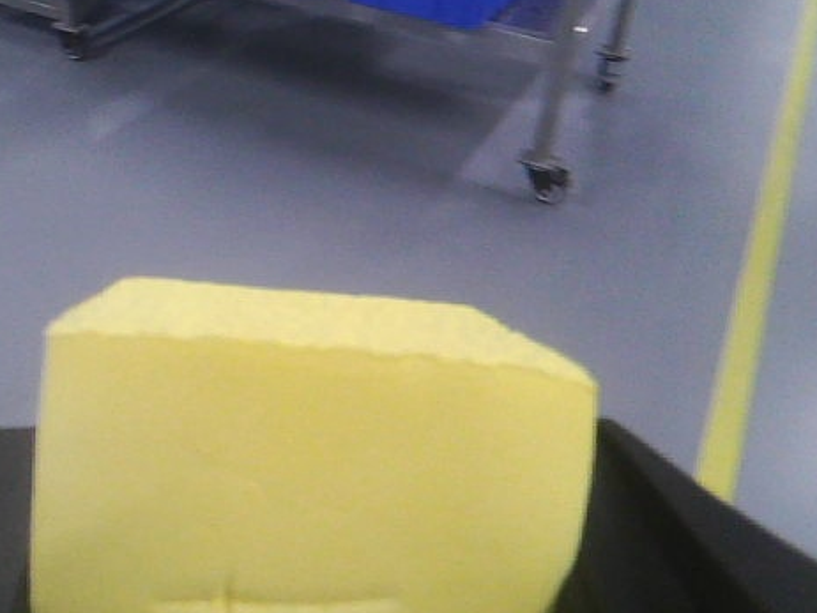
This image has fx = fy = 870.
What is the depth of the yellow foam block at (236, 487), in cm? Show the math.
True span ~ 5.6 cm
Edge pixels: (34, 487), (589, 487)
Span in the image = 589 - 34 = 555 px
Depth = focal length * true span / span in the image = 870 * 5.6 / 555 = 8.8 cm
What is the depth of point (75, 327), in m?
0.08
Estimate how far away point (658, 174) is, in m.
2.08
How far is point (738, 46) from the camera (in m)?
2.65
